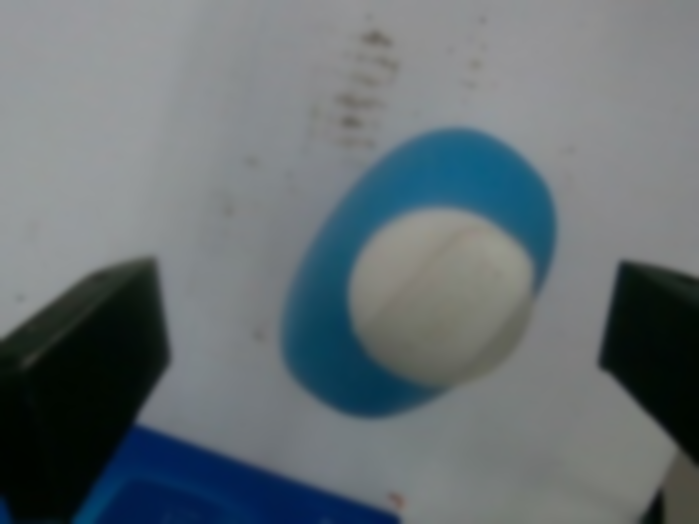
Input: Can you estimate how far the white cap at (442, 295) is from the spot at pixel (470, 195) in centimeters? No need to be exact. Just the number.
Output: 3
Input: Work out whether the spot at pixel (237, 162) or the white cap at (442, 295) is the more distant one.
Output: spot at pixel (237, 162)
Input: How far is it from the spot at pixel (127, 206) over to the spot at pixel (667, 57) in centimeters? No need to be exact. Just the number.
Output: 31
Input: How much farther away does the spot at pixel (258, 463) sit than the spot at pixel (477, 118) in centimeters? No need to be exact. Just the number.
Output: 4
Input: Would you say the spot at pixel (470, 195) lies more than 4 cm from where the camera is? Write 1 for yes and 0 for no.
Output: 1
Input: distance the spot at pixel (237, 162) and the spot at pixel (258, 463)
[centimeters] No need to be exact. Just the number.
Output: 19
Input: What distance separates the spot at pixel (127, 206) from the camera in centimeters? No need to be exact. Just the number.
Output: 28
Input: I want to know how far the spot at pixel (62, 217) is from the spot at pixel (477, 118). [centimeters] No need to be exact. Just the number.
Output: 25
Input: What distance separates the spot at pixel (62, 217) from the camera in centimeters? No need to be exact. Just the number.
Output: 28
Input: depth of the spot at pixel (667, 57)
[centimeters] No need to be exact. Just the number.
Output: 25
